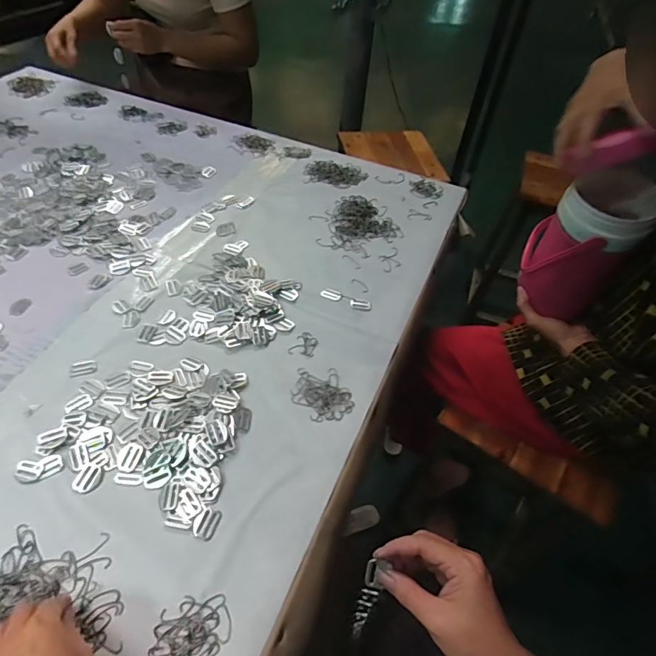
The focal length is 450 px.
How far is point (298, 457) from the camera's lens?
547 millimetres

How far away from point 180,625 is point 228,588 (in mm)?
52

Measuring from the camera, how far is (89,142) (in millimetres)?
1014

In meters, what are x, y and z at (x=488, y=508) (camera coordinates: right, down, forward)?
(0.482, 0.544, 1.345)

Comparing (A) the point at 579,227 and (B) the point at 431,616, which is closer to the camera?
(B) the point at 431,616

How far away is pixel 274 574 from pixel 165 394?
0.27 meters

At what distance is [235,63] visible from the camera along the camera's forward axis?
4.087 ft

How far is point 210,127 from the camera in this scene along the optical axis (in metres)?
1.07

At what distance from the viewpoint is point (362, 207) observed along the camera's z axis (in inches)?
34.68

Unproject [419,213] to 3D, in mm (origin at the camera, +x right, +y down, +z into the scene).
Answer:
(182, -227, 892)

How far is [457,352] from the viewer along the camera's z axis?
776mm

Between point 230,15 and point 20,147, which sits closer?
point 20,147

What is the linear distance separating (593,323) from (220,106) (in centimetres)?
117.1

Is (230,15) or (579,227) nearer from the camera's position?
(579,227)

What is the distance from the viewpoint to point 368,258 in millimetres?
796

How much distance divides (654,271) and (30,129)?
49.47 inches

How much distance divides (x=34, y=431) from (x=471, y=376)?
64.8 centimetres

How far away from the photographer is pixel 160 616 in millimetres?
433

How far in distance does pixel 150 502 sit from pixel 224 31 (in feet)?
3.90

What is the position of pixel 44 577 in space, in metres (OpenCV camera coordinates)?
(-0.287, 0.253, 0.447)

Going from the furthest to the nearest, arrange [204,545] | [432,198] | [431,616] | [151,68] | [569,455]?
1. [151,68]
2. [432,198]
3. [569,455]
4. [204,545]
5. [431,616]

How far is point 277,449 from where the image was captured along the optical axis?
0.55 meters

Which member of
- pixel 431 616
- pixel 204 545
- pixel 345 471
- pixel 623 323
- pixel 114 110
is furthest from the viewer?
pixel 114 110
